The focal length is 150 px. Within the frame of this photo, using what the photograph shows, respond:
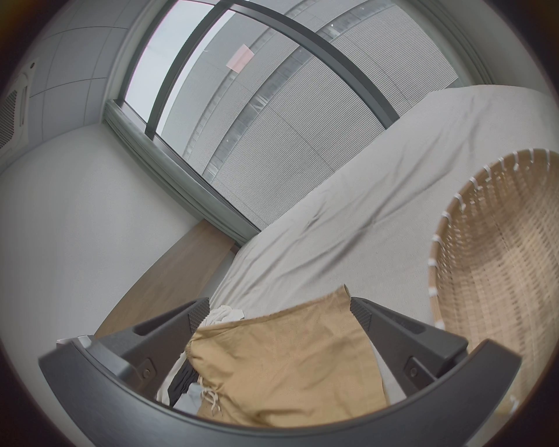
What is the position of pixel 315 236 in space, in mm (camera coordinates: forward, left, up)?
(508, -123, -43)

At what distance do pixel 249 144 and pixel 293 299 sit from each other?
111.5 cm

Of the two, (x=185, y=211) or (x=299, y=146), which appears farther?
(x=185, y=211)

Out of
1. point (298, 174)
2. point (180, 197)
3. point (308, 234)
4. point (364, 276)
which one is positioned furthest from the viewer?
point (180, 197)

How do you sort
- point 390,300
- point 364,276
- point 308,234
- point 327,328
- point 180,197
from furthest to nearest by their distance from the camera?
point 180,197 > point 308,234 > point 364,276 > point 327,328 > point 390,300

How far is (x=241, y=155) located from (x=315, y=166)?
0.588m

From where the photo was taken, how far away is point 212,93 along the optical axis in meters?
0.904

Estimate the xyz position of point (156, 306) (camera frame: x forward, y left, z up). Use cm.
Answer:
(71.4, 78.2, -52.6)

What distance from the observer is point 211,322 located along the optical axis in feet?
1.668

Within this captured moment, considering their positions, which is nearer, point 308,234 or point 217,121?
point 308,234

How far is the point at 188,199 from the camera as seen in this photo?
1248 mm

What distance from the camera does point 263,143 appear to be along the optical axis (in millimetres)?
1051

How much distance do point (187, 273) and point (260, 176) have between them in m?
0.948

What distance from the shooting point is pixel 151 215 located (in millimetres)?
1078

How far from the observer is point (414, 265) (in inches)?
7.08

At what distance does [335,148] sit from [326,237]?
2.604ft

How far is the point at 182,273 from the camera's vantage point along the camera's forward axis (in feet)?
3.159

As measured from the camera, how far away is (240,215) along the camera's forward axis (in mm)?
1374

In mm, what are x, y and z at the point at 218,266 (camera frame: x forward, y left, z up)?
(1200, 511, -355)

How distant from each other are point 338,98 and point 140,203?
1775 mm

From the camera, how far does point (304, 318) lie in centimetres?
28.3

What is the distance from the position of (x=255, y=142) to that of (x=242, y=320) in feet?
3.709

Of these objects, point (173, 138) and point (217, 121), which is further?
point (173, 138)
